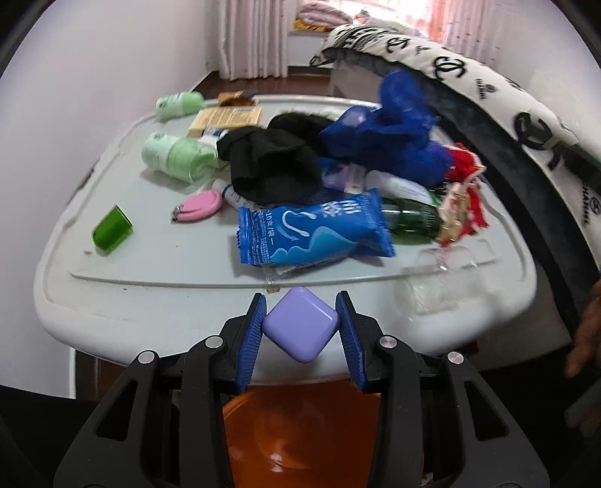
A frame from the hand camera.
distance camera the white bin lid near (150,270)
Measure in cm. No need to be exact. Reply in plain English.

About 17 cm from the camera.

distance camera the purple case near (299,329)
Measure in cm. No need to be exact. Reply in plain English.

About 10 cm from the camera.

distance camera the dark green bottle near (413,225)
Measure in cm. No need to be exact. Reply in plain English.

About 19 cm from the camera.

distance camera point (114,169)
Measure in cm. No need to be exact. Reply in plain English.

About 25 cm from the camera.

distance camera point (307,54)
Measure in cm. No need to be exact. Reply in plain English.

About 150 cm from the camera.

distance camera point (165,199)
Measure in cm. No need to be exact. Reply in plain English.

About 22 cm from the camera.

